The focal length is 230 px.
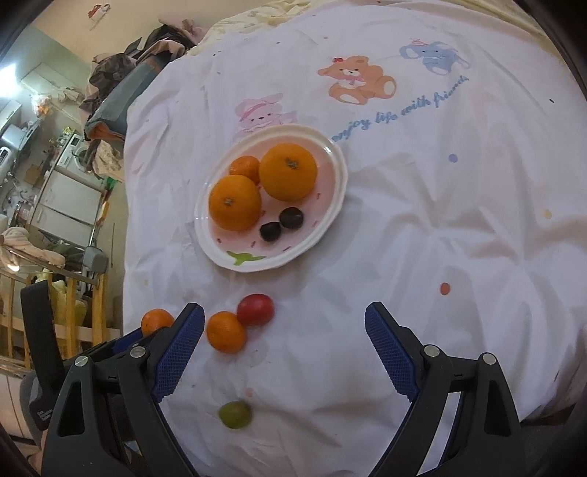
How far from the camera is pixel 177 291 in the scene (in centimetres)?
27.1

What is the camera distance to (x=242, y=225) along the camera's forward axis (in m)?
0.249

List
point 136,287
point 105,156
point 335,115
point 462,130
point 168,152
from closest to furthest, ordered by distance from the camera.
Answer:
point 462,130, point 335,115, point 136,287, point 168,152, point 105,156

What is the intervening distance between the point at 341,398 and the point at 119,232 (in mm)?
1948

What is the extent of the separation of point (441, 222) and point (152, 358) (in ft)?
0.752

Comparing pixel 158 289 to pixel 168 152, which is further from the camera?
pixel 168 152

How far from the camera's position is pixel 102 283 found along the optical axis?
1.089 metres

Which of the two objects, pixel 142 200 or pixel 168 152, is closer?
pixel 142 200

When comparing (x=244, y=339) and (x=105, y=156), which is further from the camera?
(x=105, y=156)

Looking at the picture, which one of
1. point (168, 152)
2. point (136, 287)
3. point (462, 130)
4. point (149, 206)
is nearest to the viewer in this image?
point (462, 130)

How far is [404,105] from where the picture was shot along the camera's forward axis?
0.717ft

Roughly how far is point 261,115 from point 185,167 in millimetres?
157

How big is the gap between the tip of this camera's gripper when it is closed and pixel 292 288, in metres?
0.090

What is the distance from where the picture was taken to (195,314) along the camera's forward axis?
4.00 inches

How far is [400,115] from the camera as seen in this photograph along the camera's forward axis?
0.218 m

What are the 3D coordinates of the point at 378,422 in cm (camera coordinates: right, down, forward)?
(7.3, 13.9, 12.5)

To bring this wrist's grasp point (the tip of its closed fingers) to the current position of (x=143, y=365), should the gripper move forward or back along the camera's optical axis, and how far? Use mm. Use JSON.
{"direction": "back", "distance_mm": 67}

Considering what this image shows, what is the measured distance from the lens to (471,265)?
143 mm

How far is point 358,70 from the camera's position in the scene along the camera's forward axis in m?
0.264

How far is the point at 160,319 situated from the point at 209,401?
0.348 ft

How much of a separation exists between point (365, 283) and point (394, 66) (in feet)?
1.081

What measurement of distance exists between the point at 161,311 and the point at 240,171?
189 millimetres

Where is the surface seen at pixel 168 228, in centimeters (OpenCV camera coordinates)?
(-17.9, -2.5, 31.7)

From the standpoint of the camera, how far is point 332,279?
198 mm

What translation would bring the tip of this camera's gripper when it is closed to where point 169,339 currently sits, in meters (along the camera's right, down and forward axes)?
(-0.048, 0.002, -0.051)

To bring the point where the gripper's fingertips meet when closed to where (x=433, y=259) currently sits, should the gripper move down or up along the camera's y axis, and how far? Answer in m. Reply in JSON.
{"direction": "up", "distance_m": 0.023}

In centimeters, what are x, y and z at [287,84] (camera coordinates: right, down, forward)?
(0.5, -28.0, 32.5)
